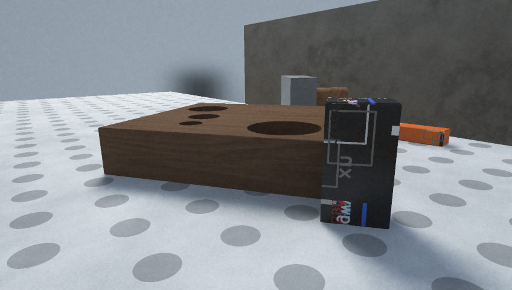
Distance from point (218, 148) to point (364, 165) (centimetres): 9.3
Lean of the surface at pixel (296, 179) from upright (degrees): 0
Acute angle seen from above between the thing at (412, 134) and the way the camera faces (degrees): 44
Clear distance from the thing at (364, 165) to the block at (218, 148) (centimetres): 0.8
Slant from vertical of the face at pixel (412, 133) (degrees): 0
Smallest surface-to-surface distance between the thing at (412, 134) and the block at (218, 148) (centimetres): 4.2
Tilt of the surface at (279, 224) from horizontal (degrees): 0
